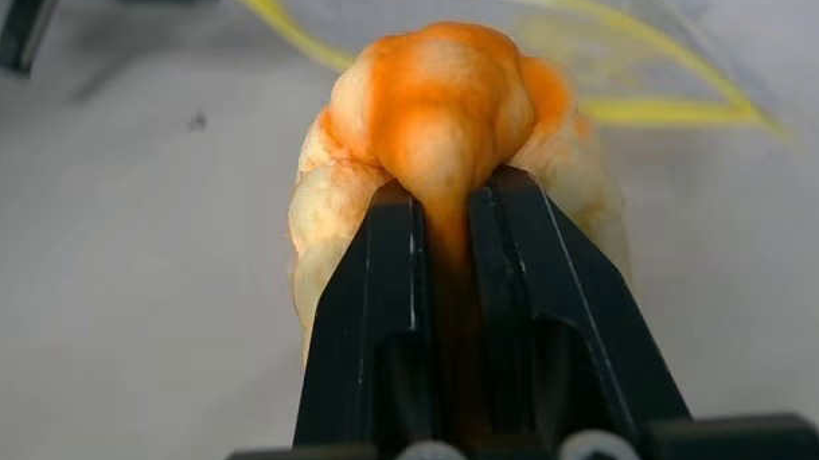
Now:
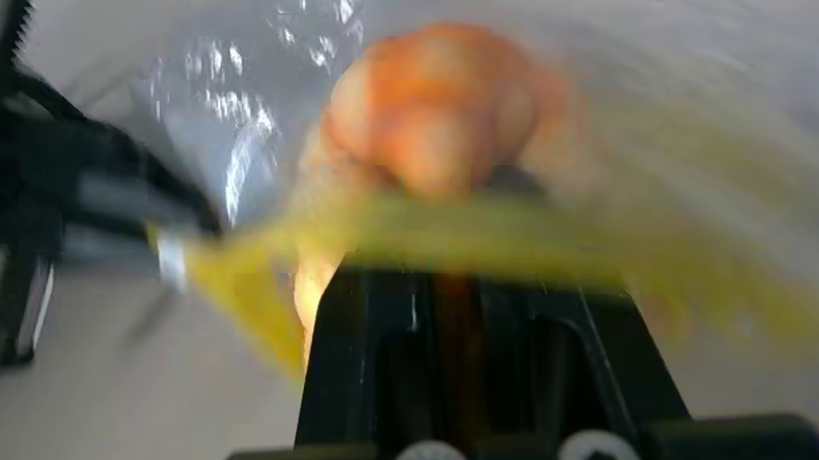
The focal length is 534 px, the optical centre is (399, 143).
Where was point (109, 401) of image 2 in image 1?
[59, 181]
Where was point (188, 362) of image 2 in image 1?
[136, 162]
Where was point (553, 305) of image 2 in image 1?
on the gripper
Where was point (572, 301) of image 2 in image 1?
on the gripper
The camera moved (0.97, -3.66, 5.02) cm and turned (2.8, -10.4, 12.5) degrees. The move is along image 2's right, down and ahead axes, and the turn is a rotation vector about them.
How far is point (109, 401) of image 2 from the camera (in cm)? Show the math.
In image 1: (59, 181)
Lens distortion: small
Corrected for the turn = (59, 181) rotated by (-2.8, 10.4, -12.5) degrees = (197, 260)
Parallax in y = 260 - 401 = -141 px
Pixels from centre = 260 - 143 = 117 px
Depth = (focal length * move down - pixels from centre * move ahead) / parallax = (534 * (-3.66) - 117 * 5.02) / (-141) = (-1954.44 - 587.34) / (-141) = -2541.78 / (-141) = 18.0 cm
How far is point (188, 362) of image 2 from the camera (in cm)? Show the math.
In image 1: (136, 162)
Lens distortion: small
Corrected for the turn = (136, 162) rotated by (-2.8, 10.4, -12.5) degrees = (258, 229)
Parallax in y = 229 - 362 = -133 px
Pixels from centre = 229 - 143 = 86 px
Depth = (focal length * move down - pixels from centre * move ahead) / parallax = (534 * (-3.66) - 86 * 5.02) / (-133) = (-1954.44 - 431.72) / (-133) = -2386.16 / (-133) = 17.9 cm
